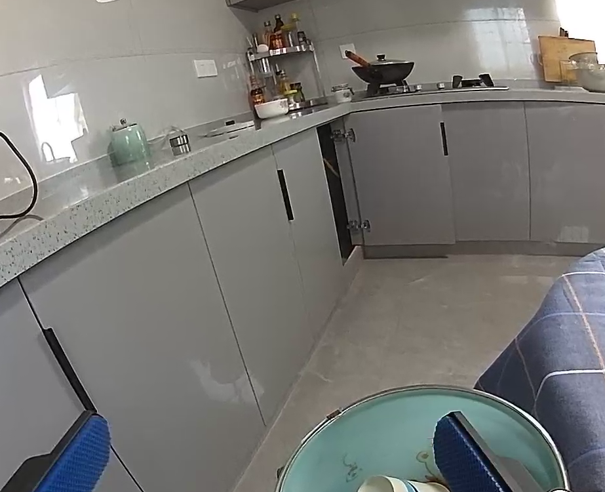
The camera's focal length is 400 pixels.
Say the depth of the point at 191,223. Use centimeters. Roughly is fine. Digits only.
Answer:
74
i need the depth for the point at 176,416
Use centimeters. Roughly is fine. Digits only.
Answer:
67
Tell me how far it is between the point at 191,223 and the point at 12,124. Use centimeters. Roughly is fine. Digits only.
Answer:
69
